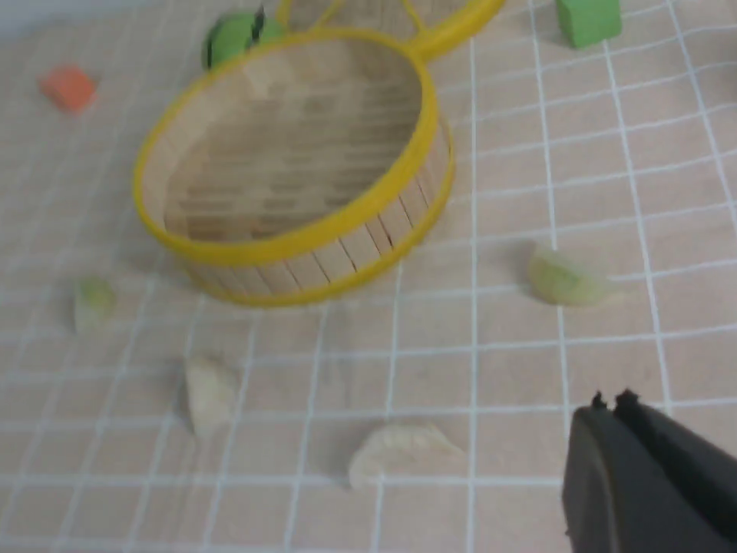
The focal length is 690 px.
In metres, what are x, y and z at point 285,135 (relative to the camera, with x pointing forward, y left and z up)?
(0.545, 0.065, 0.110)

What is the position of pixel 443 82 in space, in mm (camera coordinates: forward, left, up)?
(567, -60, 156)

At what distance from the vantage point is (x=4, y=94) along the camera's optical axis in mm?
795

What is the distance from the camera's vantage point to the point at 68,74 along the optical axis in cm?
70.3

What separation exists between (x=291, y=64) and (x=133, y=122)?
0.197m

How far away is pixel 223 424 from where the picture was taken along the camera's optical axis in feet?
1.419

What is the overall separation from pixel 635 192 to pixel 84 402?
1.282ft

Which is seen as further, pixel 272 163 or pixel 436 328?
pixel 272 163

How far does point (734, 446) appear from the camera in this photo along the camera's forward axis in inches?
13.46

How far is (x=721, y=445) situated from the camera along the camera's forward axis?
344 millimetres

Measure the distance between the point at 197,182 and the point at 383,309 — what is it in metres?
0.196

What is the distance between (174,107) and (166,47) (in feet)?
0.745

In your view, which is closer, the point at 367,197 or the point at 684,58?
the point at 367,197

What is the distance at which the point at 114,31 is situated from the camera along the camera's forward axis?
0.798 m

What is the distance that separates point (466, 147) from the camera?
0.515m

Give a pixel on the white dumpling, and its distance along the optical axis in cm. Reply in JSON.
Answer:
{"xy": [404, 453], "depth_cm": 37.7}

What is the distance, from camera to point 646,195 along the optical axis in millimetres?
440

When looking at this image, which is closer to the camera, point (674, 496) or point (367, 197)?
point (674, 496)
